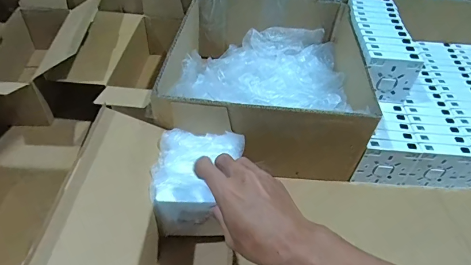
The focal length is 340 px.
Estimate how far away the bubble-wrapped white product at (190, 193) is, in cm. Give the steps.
Endpoints: (181, 129), (181, 235)
True size ≈ 13.8 cm
Size in pixels = 235 - 129 = 106 px
Distance = focal length * true size / size in pixels = 340 * 13.8 / 106 = 44.3 cm
